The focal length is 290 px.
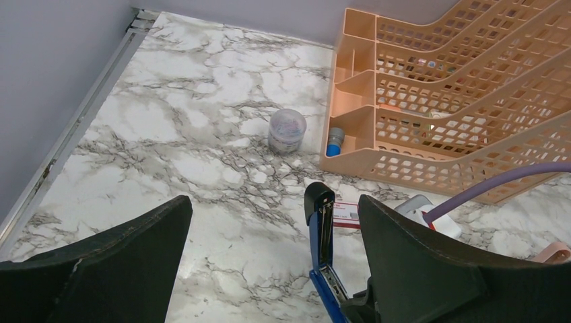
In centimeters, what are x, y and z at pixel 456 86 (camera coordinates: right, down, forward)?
(29.4, -13.7, 50.4)

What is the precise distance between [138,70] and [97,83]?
0.078m

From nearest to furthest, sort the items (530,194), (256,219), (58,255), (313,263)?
(58,255), (313,263), (256,219), (530,194)

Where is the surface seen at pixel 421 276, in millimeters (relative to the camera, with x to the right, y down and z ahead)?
(37, 31, 80)

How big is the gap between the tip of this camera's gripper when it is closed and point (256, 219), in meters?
0.296

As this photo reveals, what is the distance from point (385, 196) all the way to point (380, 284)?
39.2cm

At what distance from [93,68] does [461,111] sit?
25.48 inches

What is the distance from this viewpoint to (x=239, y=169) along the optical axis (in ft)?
1.547

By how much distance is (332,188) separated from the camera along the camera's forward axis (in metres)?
0.478

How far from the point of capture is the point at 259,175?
47.2 cm

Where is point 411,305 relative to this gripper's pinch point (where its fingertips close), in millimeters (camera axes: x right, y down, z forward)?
(45, 24, -61)

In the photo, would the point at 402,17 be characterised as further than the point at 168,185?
Yes

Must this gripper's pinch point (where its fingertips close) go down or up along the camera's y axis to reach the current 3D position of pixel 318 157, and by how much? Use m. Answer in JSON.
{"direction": "up", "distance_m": 0.031}

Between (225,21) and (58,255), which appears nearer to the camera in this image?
(58,255)

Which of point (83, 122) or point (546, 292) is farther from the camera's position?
point (83, 122)

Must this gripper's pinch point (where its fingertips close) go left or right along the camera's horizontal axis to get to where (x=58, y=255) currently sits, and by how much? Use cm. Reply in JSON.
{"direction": "left", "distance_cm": 5.2}

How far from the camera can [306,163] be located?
0.494 m

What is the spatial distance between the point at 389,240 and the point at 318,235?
0.239 metres

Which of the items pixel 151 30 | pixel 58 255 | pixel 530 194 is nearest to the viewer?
pixel 58 255

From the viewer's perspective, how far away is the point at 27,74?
0.427m

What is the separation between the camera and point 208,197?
0.442 metres

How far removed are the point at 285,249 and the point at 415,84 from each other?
0.360 meters

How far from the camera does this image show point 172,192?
1.436 feet

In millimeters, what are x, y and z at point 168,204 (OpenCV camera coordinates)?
(-52, 17, 126)

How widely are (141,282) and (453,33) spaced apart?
0.678 metres

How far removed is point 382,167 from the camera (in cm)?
46.0

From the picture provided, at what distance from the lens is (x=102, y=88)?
0.528 m
